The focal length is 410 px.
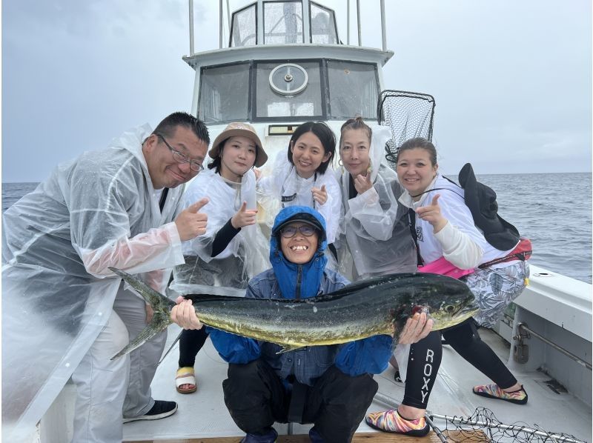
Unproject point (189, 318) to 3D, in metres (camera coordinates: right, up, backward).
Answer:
(-0.56, -0.50, -2.15)

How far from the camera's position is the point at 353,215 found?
3439 millimetres

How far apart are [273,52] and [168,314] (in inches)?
208

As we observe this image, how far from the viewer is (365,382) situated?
2.36m

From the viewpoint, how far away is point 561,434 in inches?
103

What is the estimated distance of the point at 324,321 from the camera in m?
2.14

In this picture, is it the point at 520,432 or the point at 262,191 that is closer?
the point at 520,432

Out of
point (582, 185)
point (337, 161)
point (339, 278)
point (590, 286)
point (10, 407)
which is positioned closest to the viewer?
point (10, 407)

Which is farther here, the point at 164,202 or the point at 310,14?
the point at 310,14

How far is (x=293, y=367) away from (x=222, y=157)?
1.70 meters

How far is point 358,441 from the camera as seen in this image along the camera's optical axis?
2.67m

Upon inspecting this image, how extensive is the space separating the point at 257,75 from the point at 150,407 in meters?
5.03

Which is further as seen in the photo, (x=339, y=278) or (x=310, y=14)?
(x=310, y=14)

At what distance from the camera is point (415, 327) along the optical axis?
214cm

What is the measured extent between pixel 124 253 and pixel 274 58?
5042 mm

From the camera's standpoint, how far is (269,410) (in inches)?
95.7

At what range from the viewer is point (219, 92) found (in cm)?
666

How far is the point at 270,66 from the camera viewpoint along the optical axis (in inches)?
256

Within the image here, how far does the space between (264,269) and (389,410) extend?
1486 millimetres

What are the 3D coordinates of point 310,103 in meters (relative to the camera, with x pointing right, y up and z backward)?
(0.22, 1.84, -6.44)

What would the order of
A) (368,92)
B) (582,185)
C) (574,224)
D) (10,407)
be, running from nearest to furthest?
(10,407) → (368,92) → (574,224) → (582,185)

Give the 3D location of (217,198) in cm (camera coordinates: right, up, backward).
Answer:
(-61, 18, -322)

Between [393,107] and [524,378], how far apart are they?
3.96 metres
